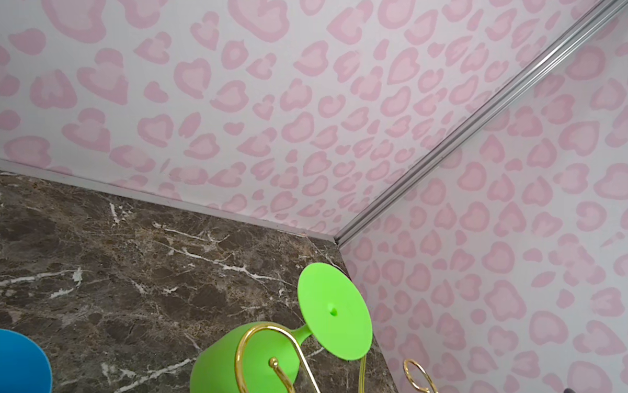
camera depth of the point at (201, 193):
75 centimetres
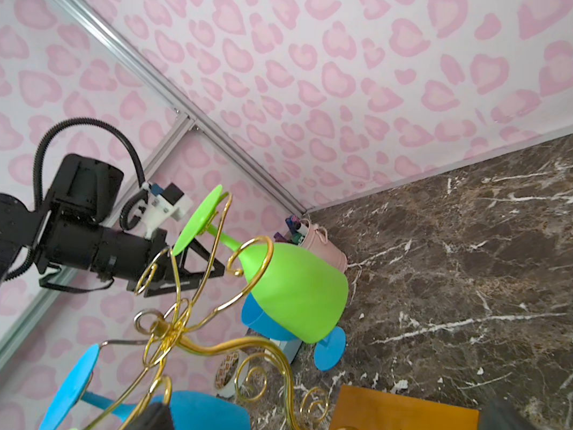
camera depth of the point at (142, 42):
85 centimetres
